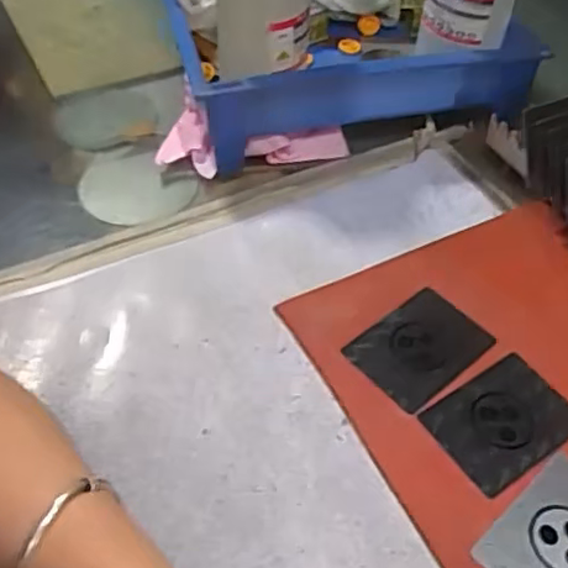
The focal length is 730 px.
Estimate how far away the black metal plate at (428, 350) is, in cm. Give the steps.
Edges: (373, 385), (459, 310)
Physical size ~ 7.3 cm
Size in pixels = sqrt((459 - 373)**2 + (385 - 310)**2) = 114 px
Distance = focal length * physical size / size in pixels = 730 * 7.3 / 114 = 46.7 cm
